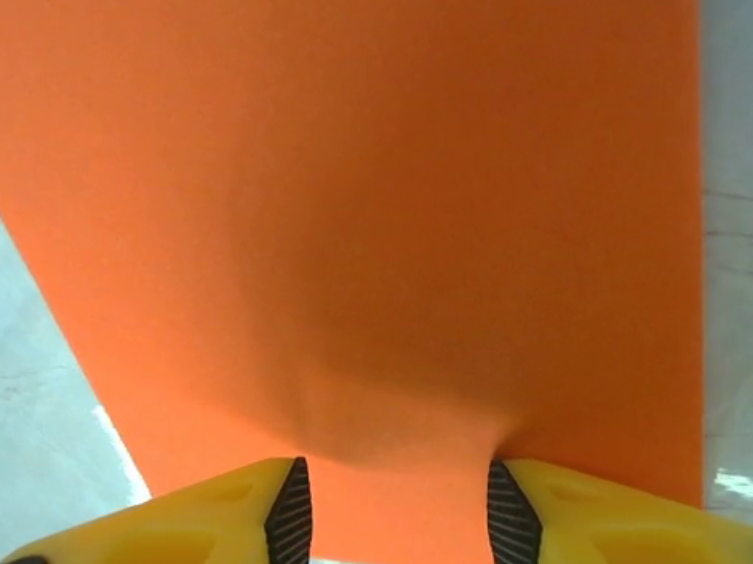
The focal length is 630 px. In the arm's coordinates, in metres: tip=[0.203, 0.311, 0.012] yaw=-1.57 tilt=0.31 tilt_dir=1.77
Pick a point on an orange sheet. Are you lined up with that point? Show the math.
Orange sheet: pixel (328, 141)
Spot straight below the gripper: (405, 473)
Error right in the picture ≈ -0.008 m
Error up in the picture ≈ 0.053 m
Picture right, in the arm's axes = (cos(yaw), sin(yaw)) = (cos(-1.57), sin(-1.57)) = (0.001, -1.000)
Picture up, in the arm's axes = (-sin(yaw), cos(yaw)) = (1.000, 0.001)
Move = error right × picture right + error up × picture up = -0.008 × (0.001, -1.000) + 0.053 × (1.000, 0.001) = (0.053, 0.008) m
New position = tip + move = (0.203, 0.311) + (0.053, 0.008) = (0.256, 0.319) m
Distance to move = √(0.053² + 0.008²) = 0.054 m
Lined up (within 0.02 m)? 0.054 ≥ 0.02, so no
